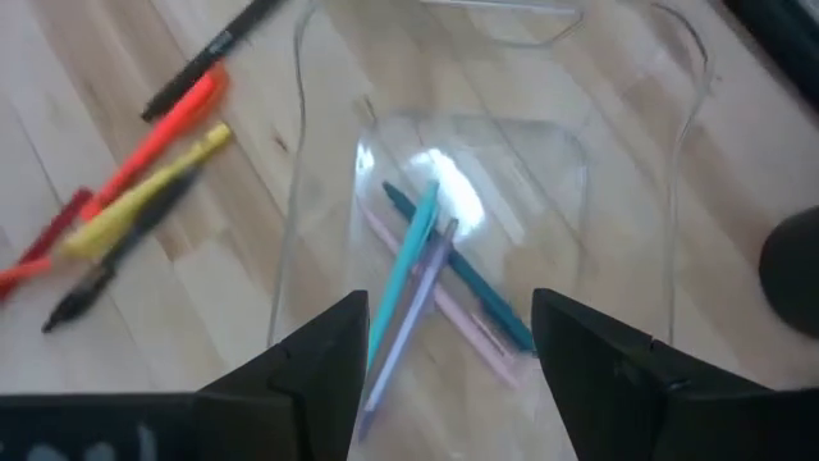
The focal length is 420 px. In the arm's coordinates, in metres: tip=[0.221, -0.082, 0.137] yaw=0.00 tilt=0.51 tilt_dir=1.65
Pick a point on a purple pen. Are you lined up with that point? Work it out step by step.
Purple pen: at (439, 250)
Spot straight below the gripper: (440, 299)
Offset right in the picture ~ -0.001 m
Offset up in the picture ~ 0.029 m
Picture right, in the arm's axes = (cos(yaw), sin(yaw)) = (cos(0.00), sin(0.00)) = (1.000, 0.000)
Picture up, in the arm's axes = (-sin(yaw), cos(yaw)) = (0.000, 1.000)
Move = offset right * picture right + offset up * picture up = -0.001 * (1.000, 0.000) + 0.029 * (0.000, 1.000) = (-0.001, 0.029) m
Goal = tip + move = (0.221, -0.082) + (-0.001, 0.029) = (0.220, -0.053) m
Length of the move = sqrt((-0.001)**2 + 0.029**2) = 0.029 m
Lined up (within 0.02 m)? 0.029 >= 0.02, so no
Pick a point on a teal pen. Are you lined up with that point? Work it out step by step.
Teal pen: at (422, 223)
Spot straight below the gripper: (440, 299)
Offset right in the picture ~ -0.010 m
Offset up in the picture ~ 0.043 m
Picture right, in the arm's axes = (cos(yaw), sin(yaw)) = (cos(0.00), sin(0.00)) = (1.000, 0.000)
Picture up, in the arm's axes = (-sin(yaw), cos(yaw)) = (0.000, 1.000)
Move = offset right * picture right + offset up * picture up = -0.010 * (1.000, 0.000) + 0.043 * (0.000, 1.000) = (-0.010, 0.043) m
Goal = tip + move = (0.221, -0.082) + (-0.010, 0.043) = (0.211, -0.039) m
Length of the move = sqrt((-0.010)**2 + 0.043**2) = 0.044 m
Lined up (within 0.02 m)? 0.044 >= 0.02, so no
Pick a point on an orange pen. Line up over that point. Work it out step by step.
Orange pen: at (195, 106)
Spot straight below the gripper: (440, 299)
Offset right in the picture ~ -0.163 m
Offset up in the picture ~ 0.127 m
Picture right, in the arm's axes = (cos(yaw), sin(yaw)) = (cos(0.00), sin(0.00)) = (1.000, 0.000)
Picture up, in the arm's axes = (-sin(yaw), cos(yaw)) = (0.000, 1.000)
Move = offset right * picture right + offset up * picture up = -0.163 * (1.000, 0.000) + 0.127 * (0.000, 1.000) = (-0.163, 0.127) m
Goal = tip + move = (0.221, -0.082) + (-0.163, 0.127) = (0.058, 0.045) m
Length of the move = sqrt((-0.163)**2 + 0.127**2) = 0.207 m
Lined up already (within 0.02 m)? 0.207 >= 0.02, so no
